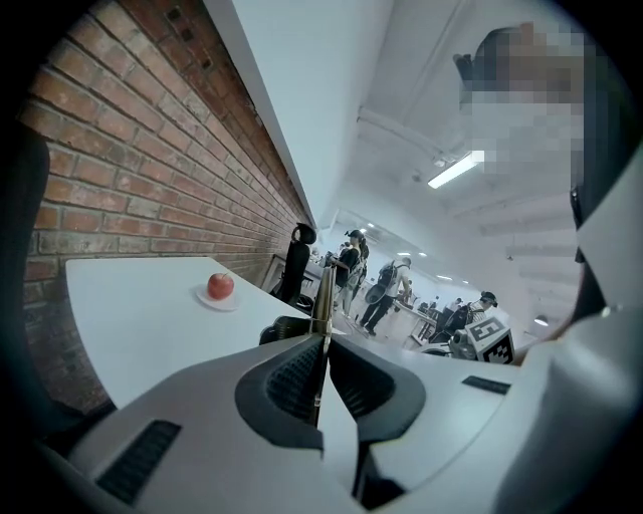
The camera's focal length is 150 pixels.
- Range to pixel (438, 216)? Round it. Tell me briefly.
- Roughly 312 centimeters.
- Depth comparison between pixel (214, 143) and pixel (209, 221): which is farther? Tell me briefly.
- Pixel (209, 221) is further.
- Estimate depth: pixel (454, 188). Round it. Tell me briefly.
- Roughly 232 centimeters.
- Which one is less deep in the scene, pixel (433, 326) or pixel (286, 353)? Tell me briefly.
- Pixel (286, 353) is closer.
